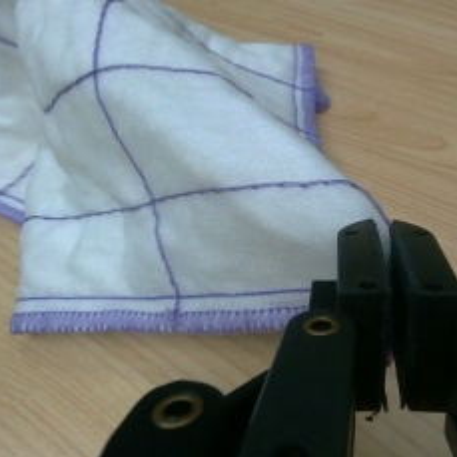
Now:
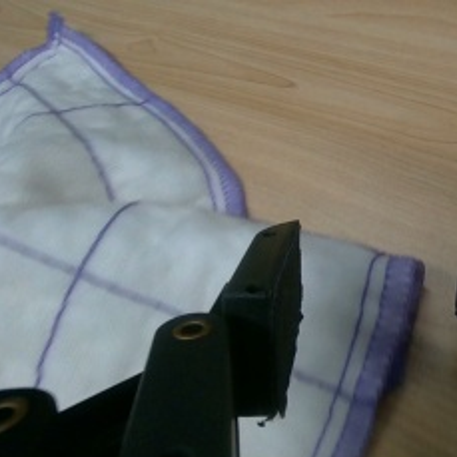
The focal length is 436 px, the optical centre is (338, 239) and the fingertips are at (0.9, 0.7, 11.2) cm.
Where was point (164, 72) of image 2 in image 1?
[225, 17]
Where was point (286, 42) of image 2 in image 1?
[315, 12]
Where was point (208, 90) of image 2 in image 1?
[260, 30]
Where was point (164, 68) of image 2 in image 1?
[225, 15]
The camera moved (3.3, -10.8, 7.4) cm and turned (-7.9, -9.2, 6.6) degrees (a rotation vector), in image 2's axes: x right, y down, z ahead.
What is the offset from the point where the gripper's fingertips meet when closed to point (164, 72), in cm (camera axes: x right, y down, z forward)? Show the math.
Match in image 1: (225, 17)
Lens distortion: small
With the camera's turn undone = (225, 17) rotated by (7.9, 9.2, -6.6) degrees = (262, -44)
Parallax in y = -44 − 72 = -116 px
Pixels from centre = -44 − 239 = -283 px
Depth = (focal length × move down − pixels from centre × move ahead) / parallax = (436 × (-10.8) − (-283) × 7.4) / (-116) = (-4708.8 − (-2094.2)) / (-116) = -2614.6 / (-116) = 22.5 cm
Right of the camera = (x − centre x) × depth / focal length = (164 − 338) × 22.5 / 436 = -9.0 cm
Down from the camera = (y − centre y) × depth / focal length = (72 − 239) × 22.5 / 436 = -8.6 cm
Offset = (right, down, depth) − fingertips = (-9.0, -8.6, 22.5) − (0.9, 0.7, 11.2) = (-9.9, -9.3, 11.3) cm
If I closed now, would that point be between the fingertips? no
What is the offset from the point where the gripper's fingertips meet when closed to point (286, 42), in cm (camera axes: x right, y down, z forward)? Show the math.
Match in image 1: (315, 12)
Lens distortion: small
With the camera's turn undone = (315, 12) rotated by (7.9, 9.2, -6.6) degrees = (354, -70)
Parallax in y = -70 − 42 = -112 px
Pixels from centre = -70 − 239 = -309 px
Depth = (focal length × move down − pixels from centre × move ahead) / parallax = (436 × (-10.8) − (-309) × 7.4) / (-112) = (-4708.8 − (-2286.6)) / (-112) = -2422.2 / (-112) = 21.6 cm
Right of the camera = (x − centre x) × depth / focal length = (286 − 338) × 21.6 / 436 = -2.6 cm
Down from the camera = (y − centre y) × depth / focal length = (42 − 239) × 21.6 / 436 = -9.8 cm
Offset = (right, down, depth) − fingertips = (-2.6, -9.8, 21.6) − (0.9, 0.7, 11.2) = (-3.5, -10.5, 10.4) cm
If I closed now, would that point be between the fingertips? no
